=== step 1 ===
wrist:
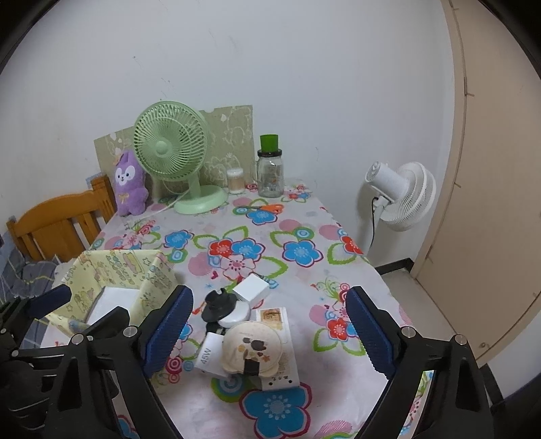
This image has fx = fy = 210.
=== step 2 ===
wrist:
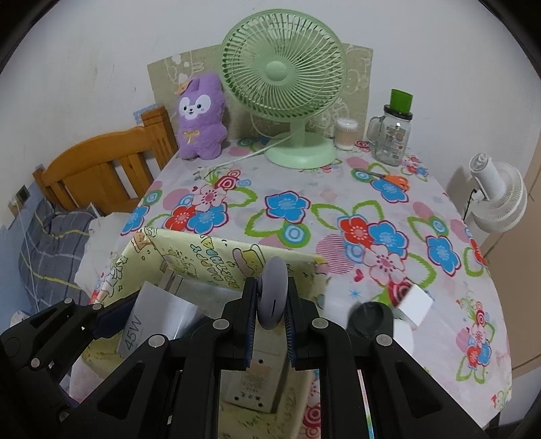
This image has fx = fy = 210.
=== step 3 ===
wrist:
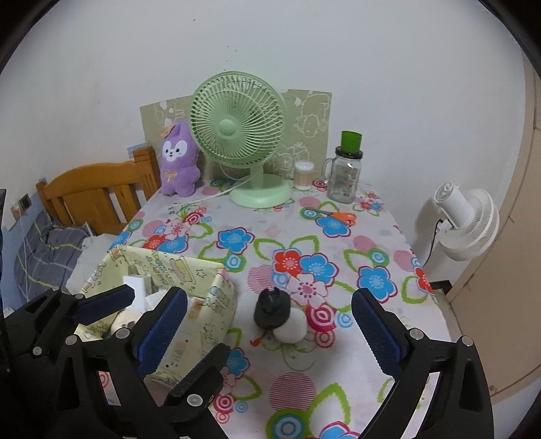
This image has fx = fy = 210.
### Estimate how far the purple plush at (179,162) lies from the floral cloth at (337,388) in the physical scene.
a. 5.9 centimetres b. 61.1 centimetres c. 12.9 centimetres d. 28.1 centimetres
b.

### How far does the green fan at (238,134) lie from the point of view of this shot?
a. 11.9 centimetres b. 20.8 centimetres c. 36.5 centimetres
c.

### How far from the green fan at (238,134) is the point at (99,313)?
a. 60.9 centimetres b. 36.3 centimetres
b.

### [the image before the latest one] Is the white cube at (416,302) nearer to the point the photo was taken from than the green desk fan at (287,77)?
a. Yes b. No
a.

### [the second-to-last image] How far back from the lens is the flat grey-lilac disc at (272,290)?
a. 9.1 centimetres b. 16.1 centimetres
a.

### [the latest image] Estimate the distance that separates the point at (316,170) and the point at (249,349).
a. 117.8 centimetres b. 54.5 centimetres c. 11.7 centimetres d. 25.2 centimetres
b.

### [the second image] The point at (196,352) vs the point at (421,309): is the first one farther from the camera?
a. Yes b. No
b.

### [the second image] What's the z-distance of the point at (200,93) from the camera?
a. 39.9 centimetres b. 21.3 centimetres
a.

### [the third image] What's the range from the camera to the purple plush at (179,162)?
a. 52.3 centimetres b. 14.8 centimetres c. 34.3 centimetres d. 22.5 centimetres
a.

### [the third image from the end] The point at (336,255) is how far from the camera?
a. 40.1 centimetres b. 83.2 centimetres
a.

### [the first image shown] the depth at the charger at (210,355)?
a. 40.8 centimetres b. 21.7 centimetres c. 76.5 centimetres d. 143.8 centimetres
b.

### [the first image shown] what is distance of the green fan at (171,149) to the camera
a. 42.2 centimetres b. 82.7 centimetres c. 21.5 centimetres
a.

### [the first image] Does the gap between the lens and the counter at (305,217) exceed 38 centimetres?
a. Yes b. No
a.

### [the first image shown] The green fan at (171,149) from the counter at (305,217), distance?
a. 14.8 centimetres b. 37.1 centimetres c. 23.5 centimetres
b.

